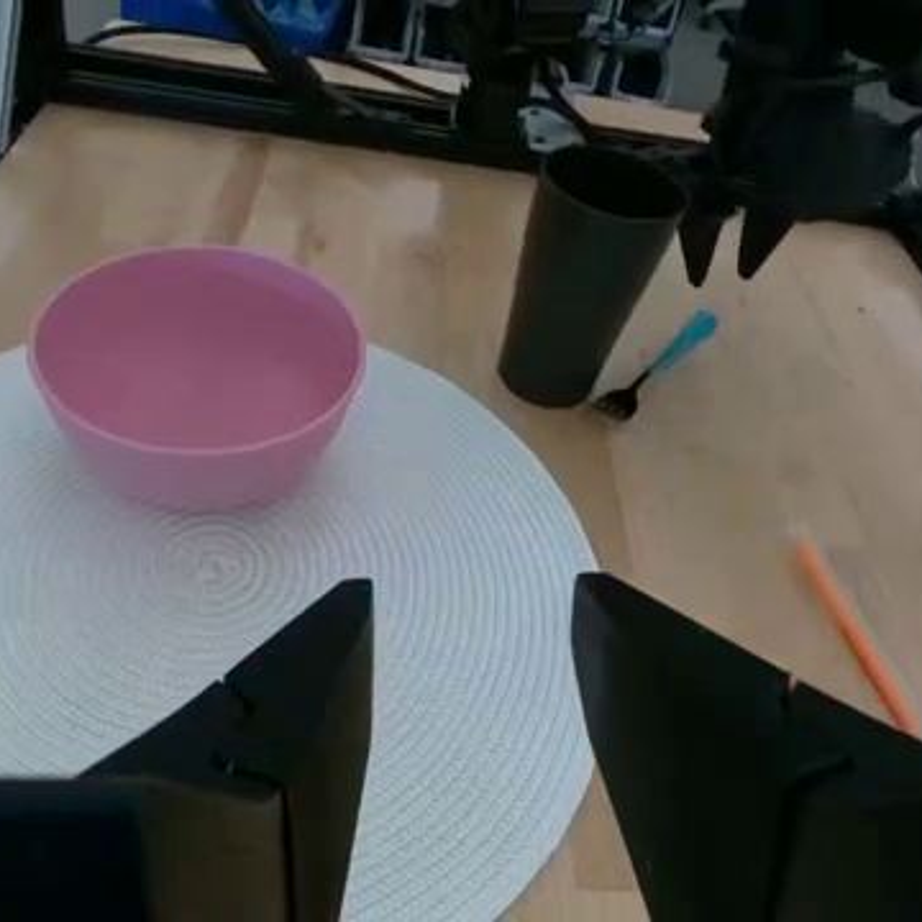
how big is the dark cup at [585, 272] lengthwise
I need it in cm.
14 cm

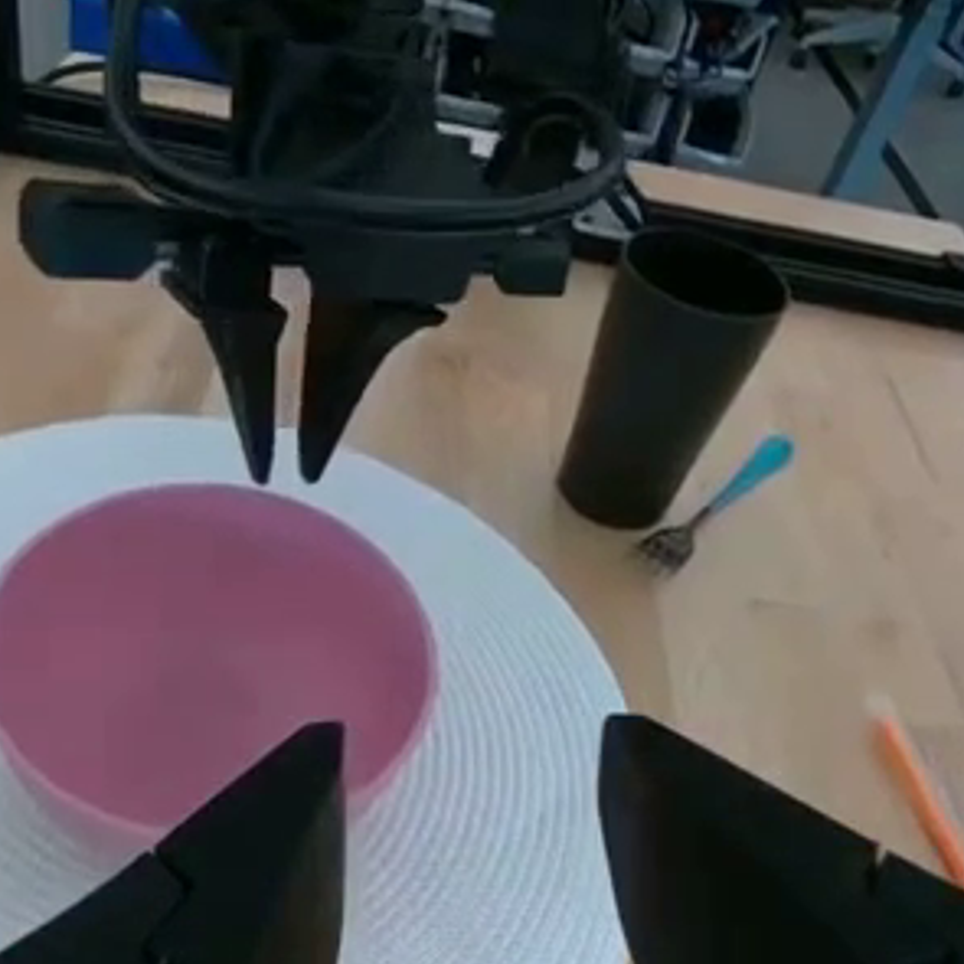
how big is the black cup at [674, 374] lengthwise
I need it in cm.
14 cm

